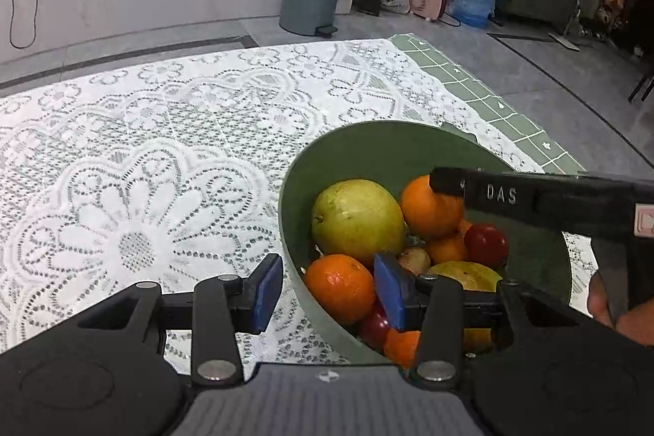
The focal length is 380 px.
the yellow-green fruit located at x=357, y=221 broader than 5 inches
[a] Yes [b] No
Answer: [b] No
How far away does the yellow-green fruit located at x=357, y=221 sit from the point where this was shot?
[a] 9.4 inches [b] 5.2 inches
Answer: [a] 9.4 inches
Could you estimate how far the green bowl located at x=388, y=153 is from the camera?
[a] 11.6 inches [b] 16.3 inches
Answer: [a] 11.6 inches
